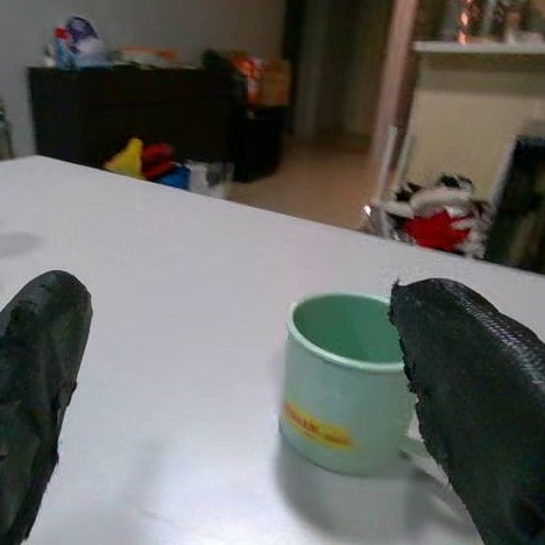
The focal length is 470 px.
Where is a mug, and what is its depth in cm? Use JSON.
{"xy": [351, 383], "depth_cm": 23.3}
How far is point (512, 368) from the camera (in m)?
0.067
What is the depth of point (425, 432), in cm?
9.0
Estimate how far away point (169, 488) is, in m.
0.257
